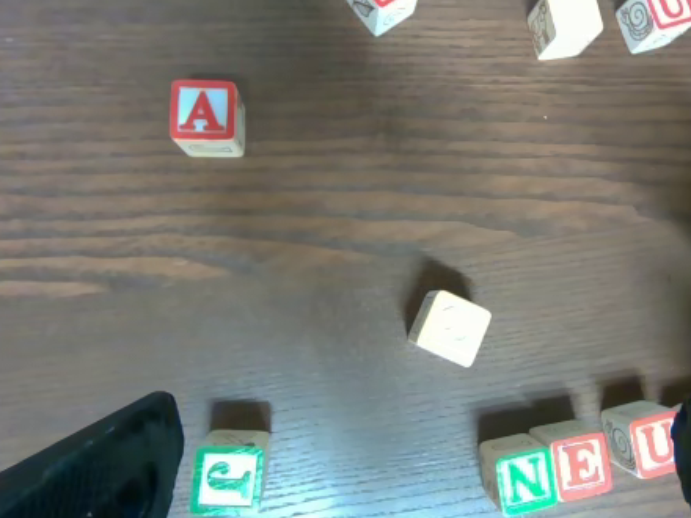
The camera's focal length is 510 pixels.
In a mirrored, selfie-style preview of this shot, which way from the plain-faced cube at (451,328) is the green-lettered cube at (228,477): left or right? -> right
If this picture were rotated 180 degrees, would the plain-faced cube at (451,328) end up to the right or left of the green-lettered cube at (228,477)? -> left
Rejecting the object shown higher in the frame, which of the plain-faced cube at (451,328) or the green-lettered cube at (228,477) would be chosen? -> the green-lettered cube
